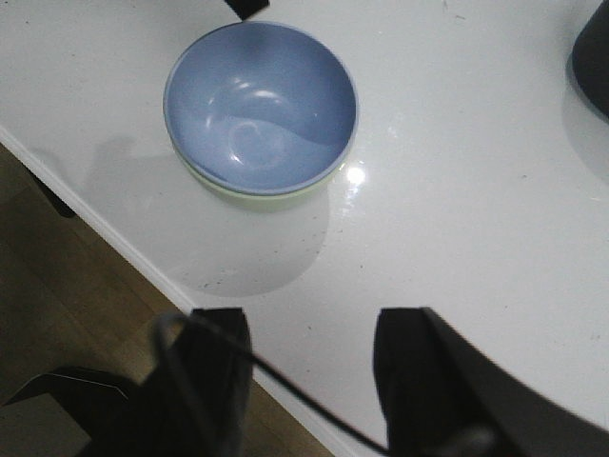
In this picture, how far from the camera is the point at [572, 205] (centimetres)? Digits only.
39.5
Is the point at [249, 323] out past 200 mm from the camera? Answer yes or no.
Yes
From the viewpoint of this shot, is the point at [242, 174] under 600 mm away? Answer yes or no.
Yes
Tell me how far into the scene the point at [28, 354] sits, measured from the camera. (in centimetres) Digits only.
103.6
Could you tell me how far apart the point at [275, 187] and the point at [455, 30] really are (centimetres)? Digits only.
27.0
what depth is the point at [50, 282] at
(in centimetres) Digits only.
111.0
